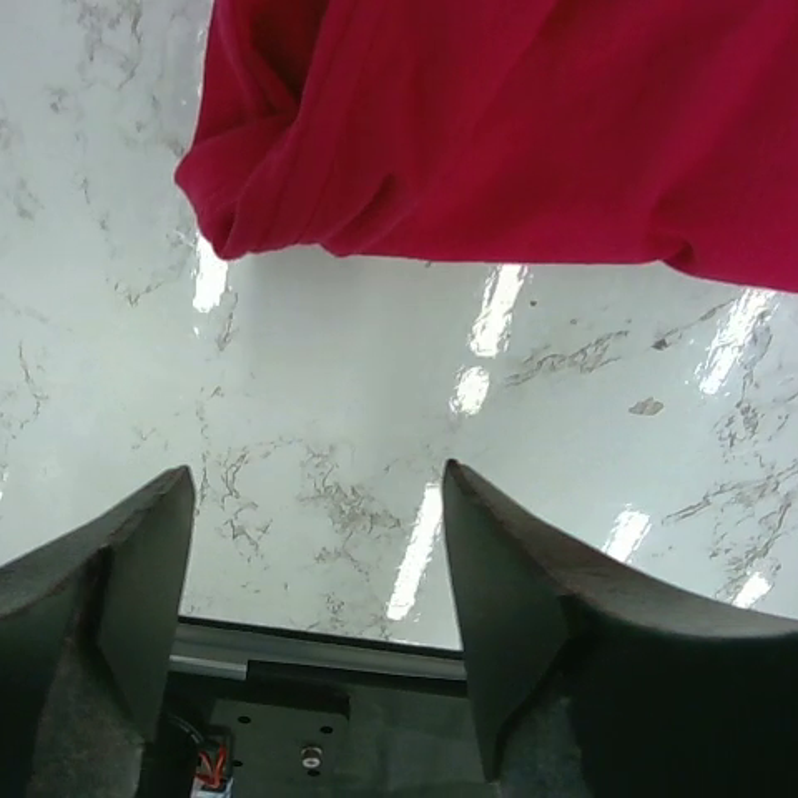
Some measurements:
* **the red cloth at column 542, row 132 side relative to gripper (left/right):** right
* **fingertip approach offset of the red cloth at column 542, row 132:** 7.5 cm
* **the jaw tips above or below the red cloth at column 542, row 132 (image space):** below
